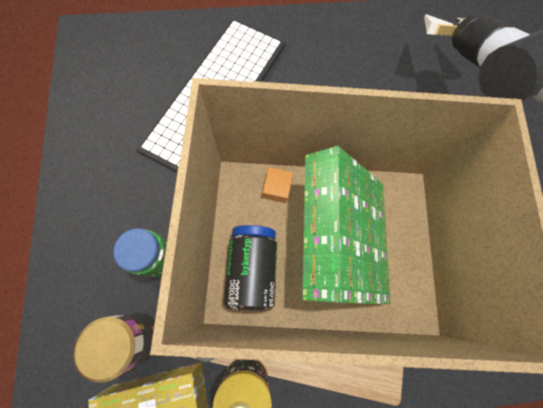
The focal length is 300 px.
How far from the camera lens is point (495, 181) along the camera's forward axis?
391 mm

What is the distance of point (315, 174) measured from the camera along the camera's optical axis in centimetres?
41.6

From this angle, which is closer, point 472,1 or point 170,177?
point 170,177

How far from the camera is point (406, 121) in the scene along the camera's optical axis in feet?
1.348

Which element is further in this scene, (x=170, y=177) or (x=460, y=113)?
(x=170, y=177)

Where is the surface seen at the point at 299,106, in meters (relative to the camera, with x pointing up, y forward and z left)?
(0.126, 0.390, -0.036)

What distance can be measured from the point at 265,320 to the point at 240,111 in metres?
0.325

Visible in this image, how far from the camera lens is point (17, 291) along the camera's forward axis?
1.134 meters

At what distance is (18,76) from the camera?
4.610ft

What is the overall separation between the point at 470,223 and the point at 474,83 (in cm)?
38.1

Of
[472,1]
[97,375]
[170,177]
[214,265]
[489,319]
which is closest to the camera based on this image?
[97,375]

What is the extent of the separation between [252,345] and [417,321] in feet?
1.087

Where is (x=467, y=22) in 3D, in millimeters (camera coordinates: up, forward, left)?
(288, 480, -313)

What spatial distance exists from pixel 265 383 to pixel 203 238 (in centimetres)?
20.5

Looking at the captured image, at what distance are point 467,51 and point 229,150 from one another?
0.409 metres

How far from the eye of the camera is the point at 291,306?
49.5 cm

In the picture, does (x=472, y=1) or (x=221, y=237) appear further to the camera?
(x=472, y=1)

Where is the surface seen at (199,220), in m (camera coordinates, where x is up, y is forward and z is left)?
(-0.022, 0.408, 0.097)

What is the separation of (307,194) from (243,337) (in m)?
0.198

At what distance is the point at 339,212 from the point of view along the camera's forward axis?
0.379m

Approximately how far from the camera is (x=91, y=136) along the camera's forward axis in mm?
574

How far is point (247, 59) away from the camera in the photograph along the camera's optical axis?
2.028 feet

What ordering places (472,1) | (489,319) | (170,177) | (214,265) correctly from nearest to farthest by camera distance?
(489,319) → (214,265) → (170,177) → (472,1)
